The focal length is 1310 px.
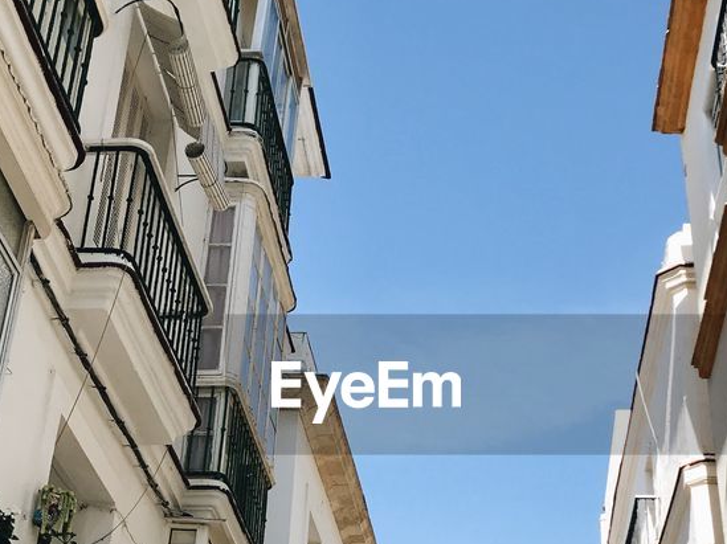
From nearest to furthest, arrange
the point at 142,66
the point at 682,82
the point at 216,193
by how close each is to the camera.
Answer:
1. the point at 142,66
2. the point at 216,193
3. the point at 682,82

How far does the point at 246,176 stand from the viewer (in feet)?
40.3

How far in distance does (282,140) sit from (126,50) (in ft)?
15.2

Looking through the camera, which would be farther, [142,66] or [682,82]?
[682,82]

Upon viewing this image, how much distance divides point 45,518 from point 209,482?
9.11 ft

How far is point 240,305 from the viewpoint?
466 inches

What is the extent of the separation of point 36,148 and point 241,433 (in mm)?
4913

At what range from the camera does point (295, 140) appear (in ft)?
51.2

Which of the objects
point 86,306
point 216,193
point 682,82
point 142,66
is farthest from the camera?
point 682,82

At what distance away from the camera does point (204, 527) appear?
32.5 feet

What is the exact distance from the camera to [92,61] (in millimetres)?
8674

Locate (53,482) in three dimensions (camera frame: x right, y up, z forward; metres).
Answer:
(-1.93, -1.32, 8.30)

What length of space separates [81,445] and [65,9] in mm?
2598

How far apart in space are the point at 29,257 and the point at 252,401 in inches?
199

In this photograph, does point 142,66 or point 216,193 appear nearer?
point 142,66

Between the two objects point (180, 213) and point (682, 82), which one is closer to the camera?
point (180, 213)

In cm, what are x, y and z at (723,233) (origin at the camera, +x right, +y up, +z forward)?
(325, 35, 1165)

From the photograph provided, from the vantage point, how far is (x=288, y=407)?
15.3m

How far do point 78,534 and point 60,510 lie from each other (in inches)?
49.0

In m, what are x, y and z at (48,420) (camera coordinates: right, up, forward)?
(-1.78, -0.85, 7.56)

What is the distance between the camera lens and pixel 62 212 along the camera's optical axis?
7.01 metres

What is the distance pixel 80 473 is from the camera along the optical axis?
837 centimetres

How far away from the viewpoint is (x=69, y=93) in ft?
23.7
